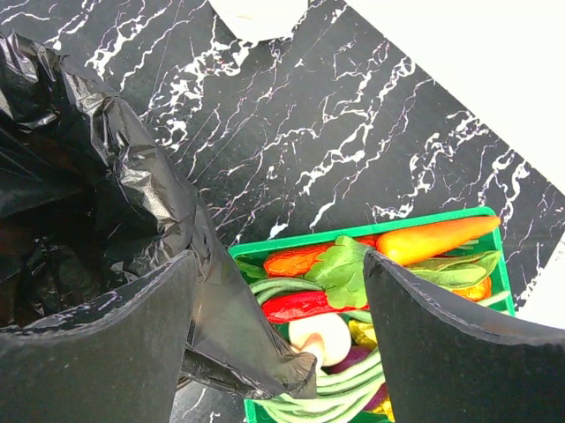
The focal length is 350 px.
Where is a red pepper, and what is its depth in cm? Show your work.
Pixel: (291, 307)
Opposite edges: (313, 292), (316, 314)
Size in pixels = sqrt((316 - 313)^2 + (314 - 292)^2) = 22 px
True size ≈ 2.7 cm
Depth = focal length * true size / size in pixels = 350 * 2.7 / 22 = 43.0 cm
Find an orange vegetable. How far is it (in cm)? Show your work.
Pixel: (409, 246)
Opposite edges: (435, 223), (442, 252)
Size in pixels = sqrt((442 - 435)^2 + (252 - 223)^2) = 30 px
True size ≈ 3.8 cm
Depth = focal length * true size / size in pixels = 350 * 3.8 / 30 = 44.3 cm
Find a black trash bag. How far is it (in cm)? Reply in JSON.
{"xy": [110, 172], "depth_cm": 18.9}
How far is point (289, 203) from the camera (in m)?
0.481
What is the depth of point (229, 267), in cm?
19.8
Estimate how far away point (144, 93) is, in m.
0.457
